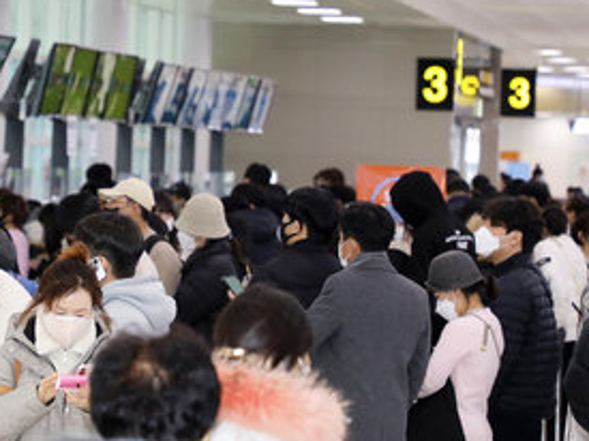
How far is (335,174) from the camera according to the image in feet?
49.4

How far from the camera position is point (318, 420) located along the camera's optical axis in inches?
141

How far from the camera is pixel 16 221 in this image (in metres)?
11.4

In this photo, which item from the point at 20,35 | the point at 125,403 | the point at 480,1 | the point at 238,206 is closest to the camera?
the point at 125,403

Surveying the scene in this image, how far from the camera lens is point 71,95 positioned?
18511 mm

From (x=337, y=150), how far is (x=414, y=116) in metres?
1.27

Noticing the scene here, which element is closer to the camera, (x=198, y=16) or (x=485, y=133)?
(x=198, y=16)

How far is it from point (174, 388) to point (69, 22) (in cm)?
2016

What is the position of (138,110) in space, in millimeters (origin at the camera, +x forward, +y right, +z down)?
(21411, -1737, -1229)

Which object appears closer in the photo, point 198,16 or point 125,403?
point 125,403

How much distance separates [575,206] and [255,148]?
1488 cm

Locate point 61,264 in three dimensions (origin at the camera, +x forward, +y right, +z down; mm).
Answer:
(5681, -691, 130)

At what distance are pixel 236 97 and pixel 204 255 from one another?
17076mm

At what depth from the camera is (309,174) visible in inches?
1167

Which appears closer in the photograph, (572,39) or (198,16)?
(198,16)

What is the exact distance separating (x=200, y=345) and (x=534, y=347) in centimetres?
499

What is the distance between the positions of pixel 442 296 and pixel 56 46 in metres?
10.3

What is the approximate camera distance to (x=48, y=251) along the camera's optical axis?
12.6m

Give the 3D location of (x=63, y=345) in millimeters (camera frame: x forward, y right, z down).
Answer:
(5623, -678, 368)

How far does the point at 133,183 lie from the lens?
9.61 metres

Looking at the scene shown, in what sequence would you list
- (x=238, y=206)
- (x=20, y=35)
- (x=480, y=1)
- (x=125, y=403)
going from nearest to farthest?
(x=125, y=403), (x=238, y=206), (x=20, y=35), (x=480, y=1)

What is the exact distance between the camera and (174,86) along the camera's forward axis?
891 inches

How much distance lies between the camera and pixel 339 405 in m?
3.70
